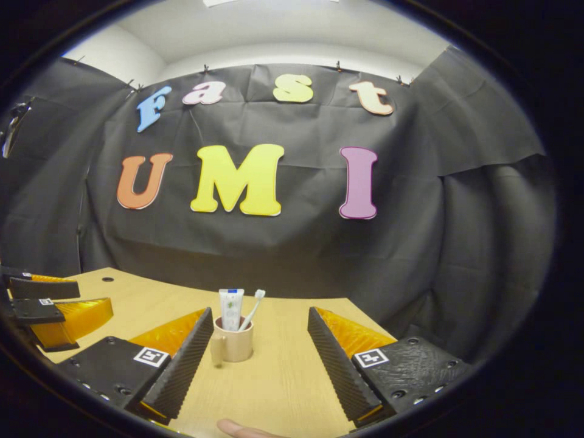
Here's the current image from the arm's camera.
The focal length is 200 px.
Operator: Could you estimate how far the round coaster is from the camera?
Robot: Can't see any round coaster.
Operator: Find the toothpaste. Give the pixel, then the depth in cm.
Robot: [230, 309], 32.0 centimetres
